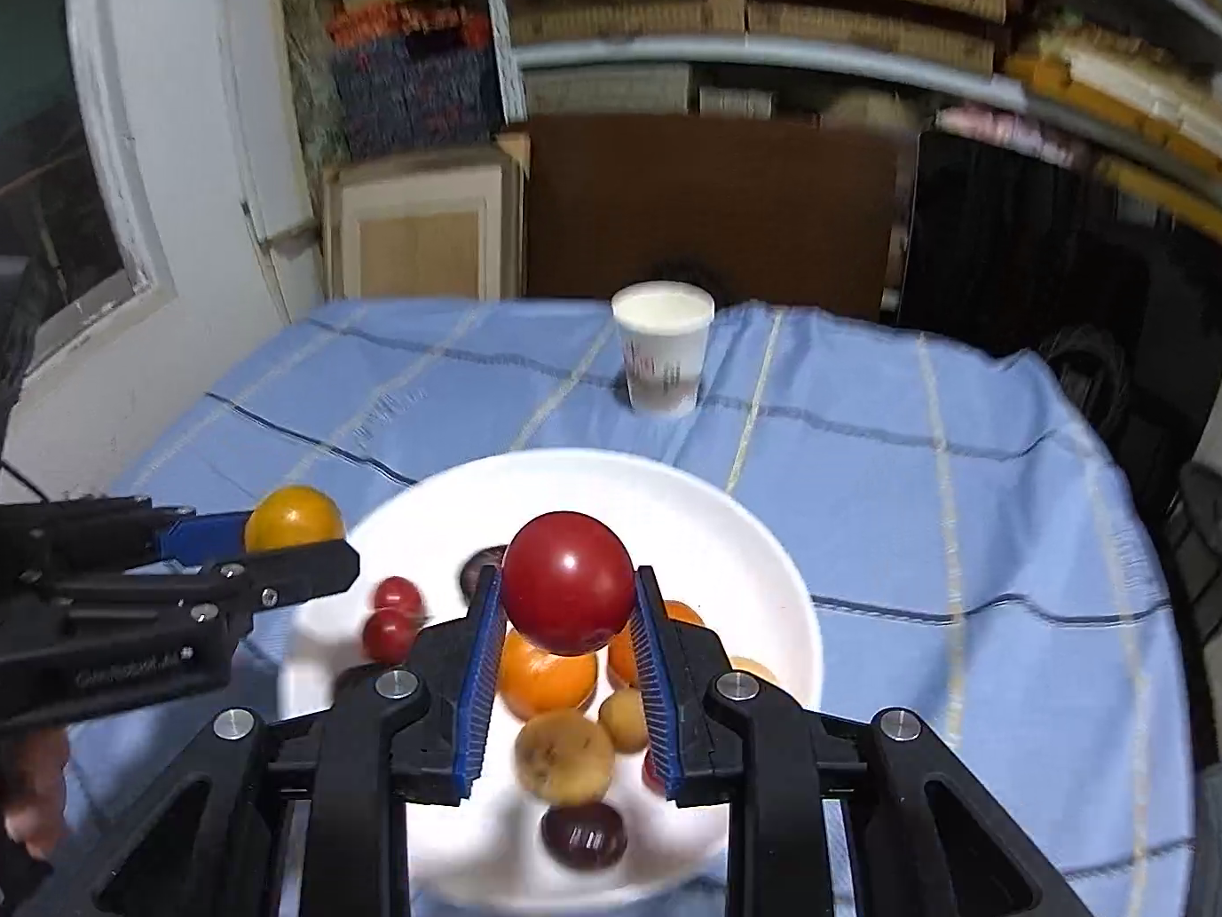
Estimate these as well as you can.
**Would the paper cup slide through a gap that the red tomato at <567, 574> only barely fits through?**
no

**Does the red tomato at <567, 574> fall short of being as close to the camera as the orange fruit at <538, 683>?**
no

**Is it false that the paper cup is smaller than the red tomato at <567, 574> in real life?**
yes

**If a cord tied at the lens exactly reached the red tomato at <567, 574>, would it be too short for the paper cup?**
yes

